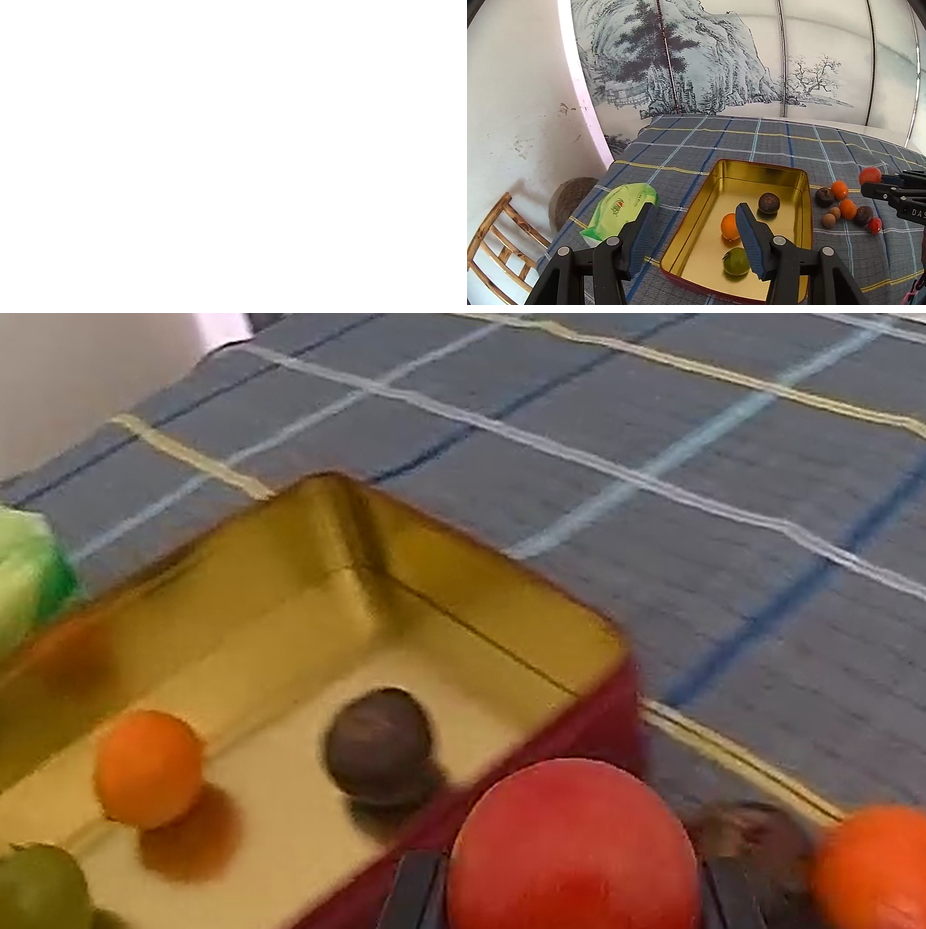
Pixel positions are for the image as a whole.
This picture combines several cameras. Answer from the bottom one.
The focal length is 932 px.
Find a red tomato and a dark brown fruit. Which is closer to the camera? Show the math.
Red tomato: pixel (570, 883), depth ~ 10.3 cm
Dark brown fruit: pixel (378, 744), depth ~ 27.7 cm
Compare the depths: 10.3 < 27.7
Closer: red tomato
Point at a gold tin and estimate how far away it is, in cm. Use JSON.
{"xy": [321, 535], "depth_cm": 37.1}
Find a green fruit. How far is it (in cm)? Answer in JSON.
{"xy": [33, 899], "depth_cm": 23.6}
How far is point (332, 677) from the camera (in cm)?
34.0
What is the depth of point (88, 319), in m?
1.01
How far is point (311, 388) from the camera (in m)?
0.55
